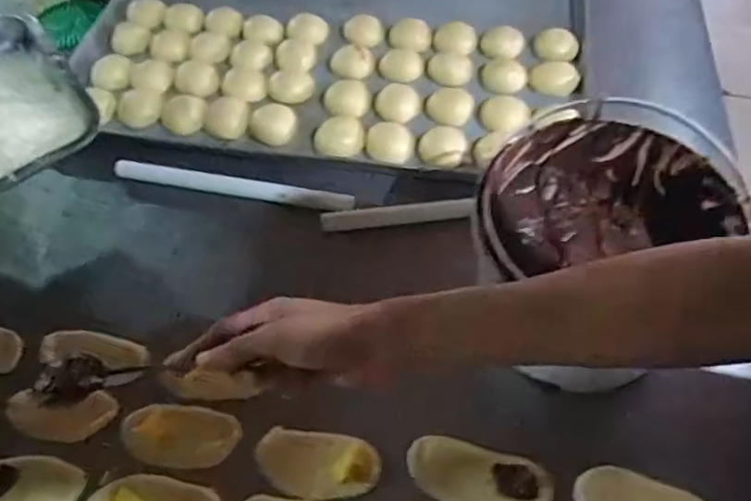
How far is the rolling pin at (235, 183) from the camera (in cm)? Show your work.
Endpoints: (113, 168), (355, 206)
Actual size: about 29.5 cm
Size in the image = sqrt((355 - 113)^2 + (206 - 168)^2) = 245 px
Focal length: about 580 px
Distance = focal length * actual size / size in the image = 580 * 29.5 / 245 = 69.8 cm
